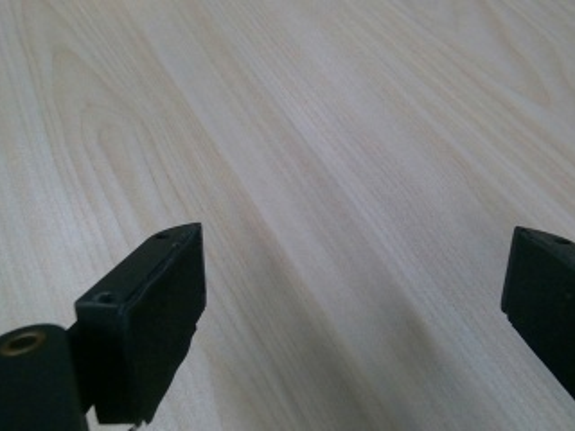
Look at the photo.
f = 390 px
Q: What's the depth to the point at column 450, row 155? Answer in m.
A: Depth: 0.156 m.
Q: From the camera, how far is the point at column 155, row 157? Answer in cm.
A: Maybe 16.3 cm.
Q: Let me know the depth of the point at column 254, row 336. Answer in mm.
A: It's roughly 135 mm from the lens.
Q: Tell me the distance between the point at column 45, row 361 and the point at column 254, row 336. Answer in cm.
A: Straight line: 8.3 cm.
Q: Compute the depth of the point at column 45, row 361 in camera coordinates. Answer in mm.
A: 58 mm.
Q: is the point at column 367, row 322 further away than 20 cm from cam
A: no
